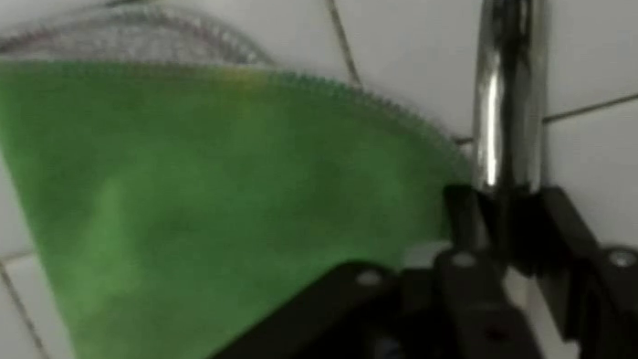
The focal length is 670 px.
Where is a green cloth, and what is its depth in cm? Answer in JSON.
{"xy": [210, 193], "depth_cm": 16.1}
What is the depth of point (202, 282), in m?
0.161
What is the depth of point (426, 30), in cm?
15.9
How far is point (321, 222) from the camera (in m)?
0.162
